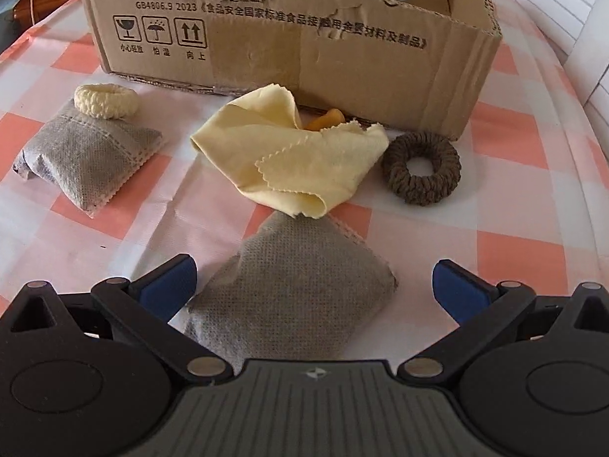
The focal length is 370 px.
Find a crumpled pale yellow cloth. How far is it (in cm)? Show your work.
Location: (292, 153)
Edges: (208, 120), (362, 180)
Size in the image = sqrt((362 - 208)**2 + (180 - 120)**2) = 165 px
Actual size ~ 7.9 cm
Distance from the camera = focal length * actual size / size in the image = 370 * 7.9 / 165 = 17.7 cm
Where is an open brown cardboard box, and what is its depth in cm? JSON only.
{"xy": [299, 44], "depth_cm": 18.5}
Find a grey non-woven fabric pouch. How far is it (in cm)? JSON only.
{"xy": [297, 293], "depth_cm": 14.1}
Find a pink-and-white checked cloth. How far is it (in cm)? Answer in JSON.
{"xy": [501, 247], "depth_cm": 17.0}
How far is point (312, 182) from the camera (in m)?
0.17
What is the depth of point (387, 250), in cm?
16.8
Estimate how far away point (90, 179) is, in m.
0.16
